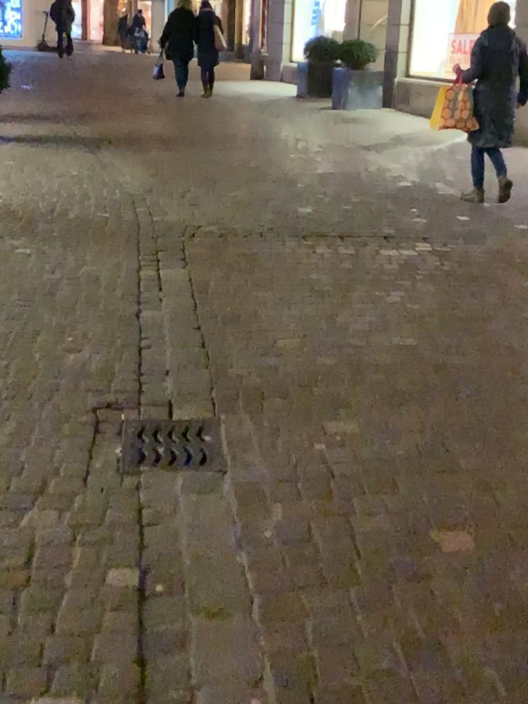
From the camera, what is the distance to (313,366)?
394 centimetres

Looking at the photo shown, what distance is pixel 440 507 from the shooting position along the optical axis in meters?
2.86

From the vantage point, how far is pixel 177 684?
2116 mm

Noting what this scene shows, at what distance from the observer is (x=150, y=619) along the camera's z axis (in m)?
2.33

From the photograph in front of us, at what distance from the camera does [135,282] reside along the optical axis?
494 cm

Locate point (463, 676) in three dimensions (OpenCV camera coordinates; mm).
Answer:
(424, 683, 2155)

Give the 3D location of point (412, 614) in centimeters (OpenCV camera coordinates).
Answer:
(35, 61, 235)

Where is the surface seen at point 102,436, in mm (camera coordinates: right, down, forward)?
(-519, 272, 3256)

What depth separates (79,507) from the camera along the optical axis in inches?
111

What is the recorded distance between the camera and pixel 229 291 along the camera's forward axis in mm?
4871

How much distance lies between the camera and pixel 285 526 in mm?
2749

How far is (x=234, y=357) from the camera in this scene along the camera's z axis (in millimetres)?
4027
